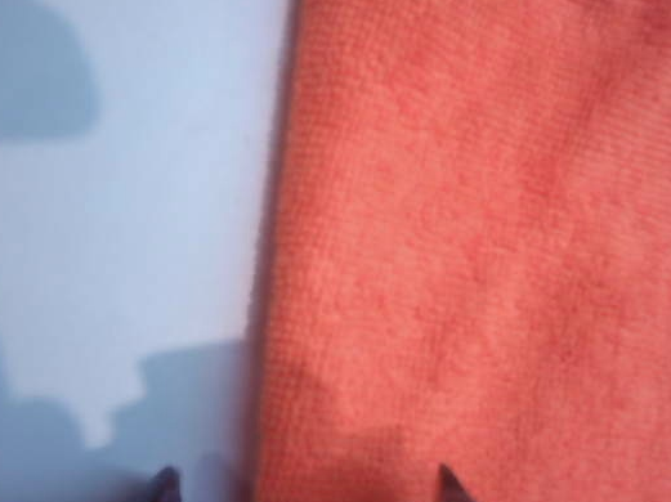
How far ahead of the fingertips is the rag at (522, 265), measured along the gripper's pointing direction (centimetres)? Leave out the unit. 4.6
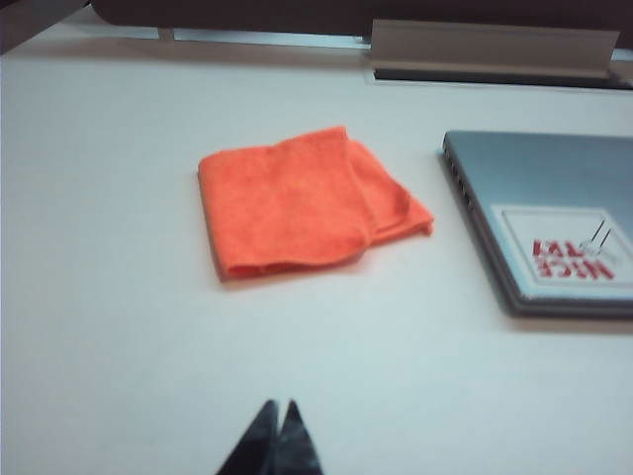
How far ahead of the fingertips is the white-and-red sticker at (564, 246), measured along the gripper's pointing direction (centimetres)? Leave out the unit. 20.8
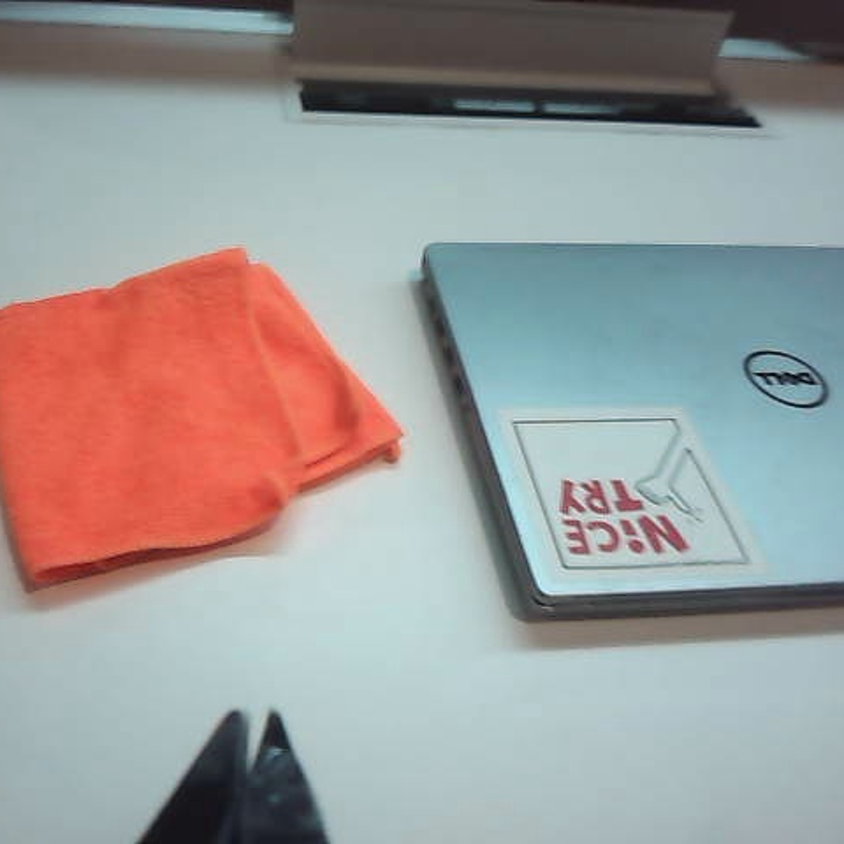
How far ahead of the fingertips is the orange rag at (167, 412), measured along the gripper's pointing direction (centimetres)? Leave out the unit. 24.5
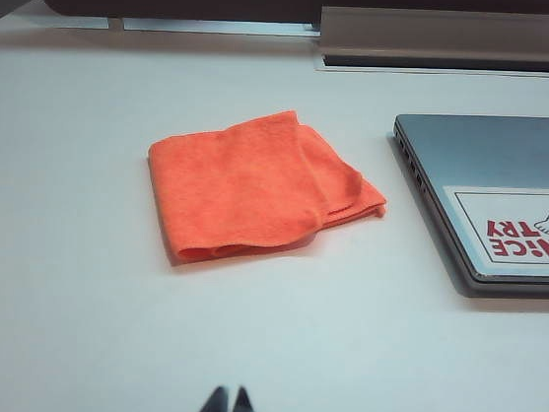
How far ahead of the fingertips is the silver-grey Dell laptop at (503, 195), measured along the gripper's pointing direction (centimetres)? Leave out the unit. 24.4
